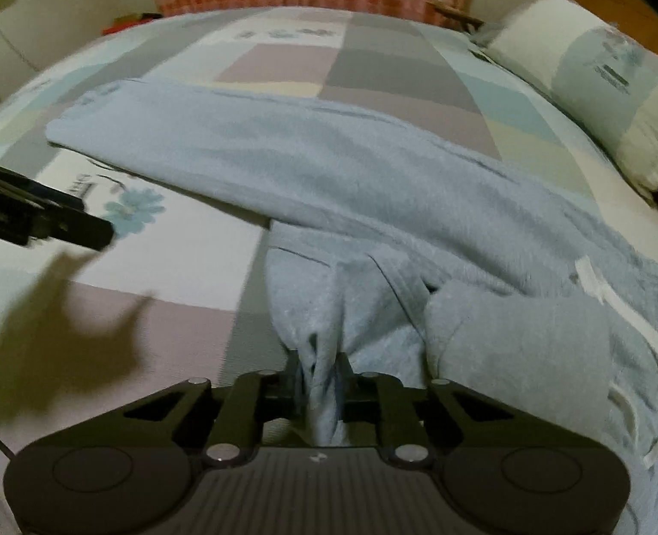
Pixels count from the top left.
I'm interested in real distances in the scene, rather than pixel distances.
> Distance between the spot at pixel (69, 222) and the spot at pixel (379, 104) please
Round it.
30cm
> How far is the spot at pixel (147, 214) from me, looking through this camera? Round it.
20cm
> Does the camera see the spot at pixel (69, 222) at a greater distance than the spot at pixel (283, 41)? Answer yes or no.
no
